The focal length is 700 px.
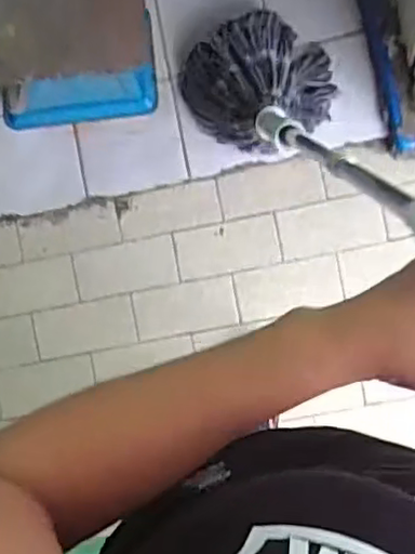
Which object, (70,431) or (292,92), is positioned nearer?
(70,431)

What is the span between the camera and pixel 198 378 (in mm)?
380

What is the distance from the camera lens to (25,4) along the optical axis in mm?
1084

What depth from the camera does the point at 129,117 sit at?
1.349 m

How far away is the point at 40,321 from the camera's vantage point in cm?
133.8

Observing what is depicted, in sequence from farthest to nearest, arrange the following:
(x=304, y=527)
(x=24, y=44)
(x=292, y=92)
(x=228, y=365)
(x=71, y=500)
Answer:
(x=292, y=92) → (x=24, y=44) → (x=228, y=365) → (x=71, y=500) → (x=304, y=527)

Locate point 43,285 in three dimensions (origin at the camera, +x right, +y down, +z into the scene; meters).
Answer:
(-0.312, 0.018, 1.342)

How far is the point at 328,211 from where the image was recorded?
4.274 feet

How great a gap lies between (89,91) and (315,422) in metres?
0.728

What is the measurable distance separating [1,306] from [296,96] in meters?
0.671

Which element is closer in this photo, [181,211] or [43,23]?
[43,23]

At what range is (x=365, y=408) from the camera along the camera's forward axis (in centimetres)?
126.6

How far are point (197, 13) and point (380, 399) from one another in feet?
2.592

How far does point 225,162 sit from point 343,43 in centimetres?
29.4

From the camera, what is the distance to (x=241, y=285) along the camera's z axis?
1.326 metres

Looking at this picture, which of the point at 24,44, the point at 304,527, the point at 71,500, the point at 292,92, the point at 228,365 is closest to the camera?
the point at 304,527

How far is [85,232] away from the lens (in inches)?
52.81

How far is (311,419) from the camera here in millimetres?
1256

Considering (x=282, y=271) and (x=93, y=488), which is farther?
(x=282, y=271)

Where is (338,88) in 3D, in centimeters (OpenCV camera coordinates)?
(23.6, -33.3, 131.3)

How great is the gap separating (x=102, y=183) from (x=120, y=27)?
0.319 meters

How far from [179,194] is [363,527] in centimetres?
112.9

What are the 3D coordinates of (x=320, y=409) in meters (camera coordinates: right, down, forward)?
(0.208, 0.243, 1.256)
